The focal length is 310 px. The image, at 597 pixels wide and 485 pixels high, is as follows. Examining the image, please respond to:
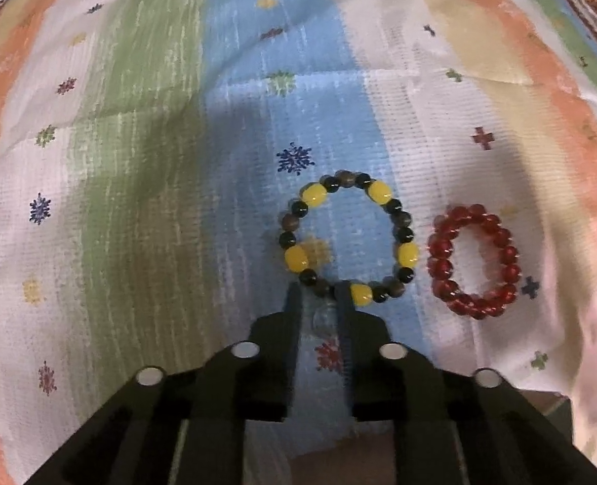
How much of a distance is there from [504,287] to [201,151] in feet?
0.70

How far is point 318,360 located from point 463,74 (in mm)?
245

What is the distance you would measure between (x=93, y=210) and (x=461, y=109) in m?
0.27

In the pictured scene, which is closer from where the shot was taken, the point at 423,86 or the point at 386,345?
the point at 386,345

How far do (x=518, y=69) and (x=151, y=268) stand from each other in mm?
360

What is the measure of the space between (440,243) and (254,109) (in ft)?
0.48

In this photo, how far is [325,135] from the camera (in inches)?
7.44

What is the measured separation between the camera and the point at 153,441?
0.170 feet

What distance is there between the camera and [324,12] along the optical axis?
212 mm

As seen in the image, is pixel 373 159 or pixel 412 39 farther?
pixel 412 39

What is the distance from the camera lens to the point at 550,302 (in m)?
0.17

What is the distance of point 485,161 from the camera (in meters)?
0.19

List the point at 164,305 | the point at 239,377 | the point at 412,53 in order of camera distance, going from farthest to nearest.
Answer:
the point at 412,53 → the point at 164,305 → the point at 239,377

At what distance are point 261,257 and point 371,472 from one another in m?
0.14

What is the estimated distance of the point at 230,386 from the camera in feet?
0.22

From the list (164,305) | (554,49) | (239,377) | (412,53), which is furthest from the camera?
(554,49)

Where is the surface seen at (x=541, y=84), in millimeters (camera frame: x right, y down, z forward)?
(252, -159, 218)

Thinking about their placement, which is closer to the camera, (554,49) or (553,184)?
(553,184)

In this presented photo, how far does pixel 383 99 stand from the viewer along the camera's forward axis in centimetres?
19.6

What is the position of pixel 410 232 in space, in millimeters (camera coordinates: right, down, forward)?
(66, -5, 175)

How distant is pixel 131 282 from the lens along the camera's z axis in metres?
0.16

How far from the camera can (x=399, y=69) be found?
20.3 centimetres

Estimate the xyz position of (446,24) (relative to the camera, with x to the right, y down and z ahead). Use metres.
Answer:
(0.141, -0.209, 0.222)
